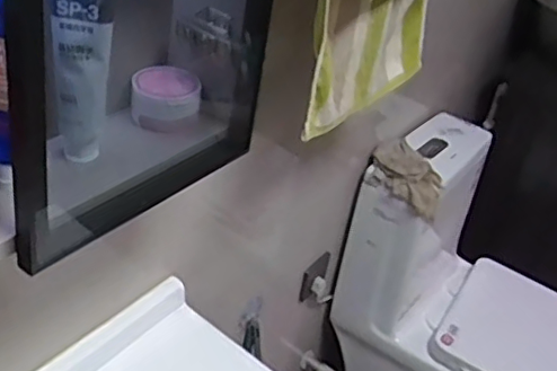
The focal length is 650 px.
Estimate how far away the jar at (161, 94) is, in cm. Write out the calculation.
Edges: (130, 98), (201, 98)
Physical size ≈ 7.0 cm
Apparent size = 201 - 130 = 71 px
Distance from the camera = focal length * physical size / apparent size = 650 * 7.0 / 71 = 64.1 cm
